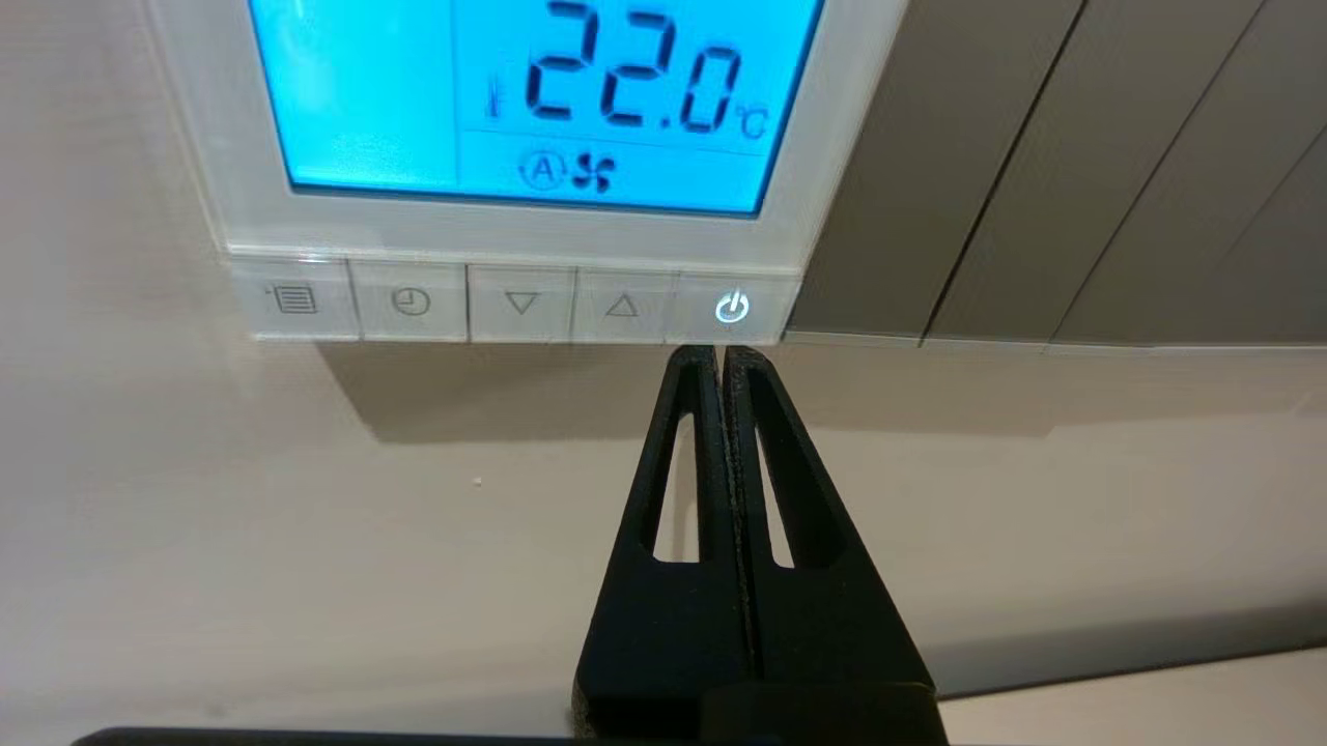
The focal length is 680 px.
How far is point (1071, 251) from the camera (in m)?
0.123
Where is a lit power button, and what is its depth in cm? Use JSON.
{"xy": [731, 308], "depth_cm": 11.6}
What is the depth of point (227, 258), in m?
0.093
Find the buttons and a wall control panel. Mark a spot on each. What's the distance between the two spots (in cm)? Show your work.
Buttons: at (518, 305), depth ≈ 10.7 cm
Wall control panel: at (518, 233), depth ≈ 10.0 cm
Offset across the image ≈ 1.0 cm
Depth offset = 10.7 - 10.0 = 0.7 cm
Distance = sqrt(offset across the image^2 + depth offset^2) = sqrt(1.0^2 + 0.7^2) = 1.2 cm
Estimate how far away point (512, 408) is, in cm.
14.6
